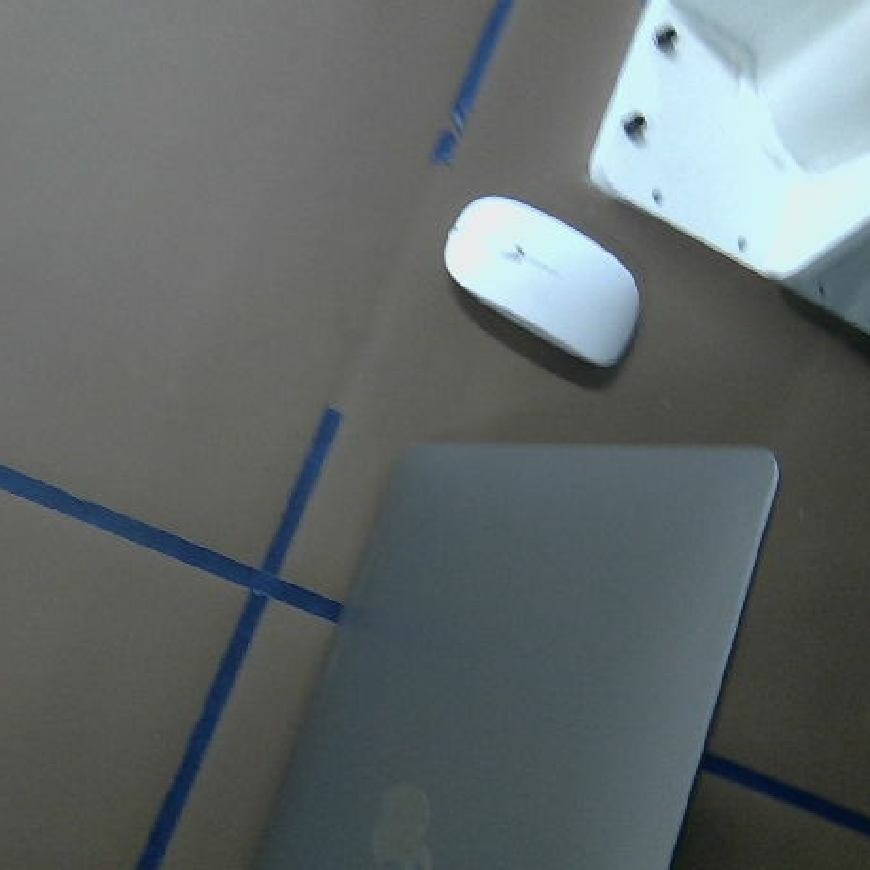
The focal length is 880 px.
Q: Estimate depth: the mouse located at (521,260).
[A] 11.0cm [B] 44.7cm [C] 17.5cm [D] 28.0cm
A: B
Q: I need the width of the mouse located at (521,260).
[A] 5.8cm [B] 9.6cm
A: A
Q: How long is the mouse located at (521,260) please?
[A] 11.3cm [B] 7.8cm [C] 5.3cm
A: A
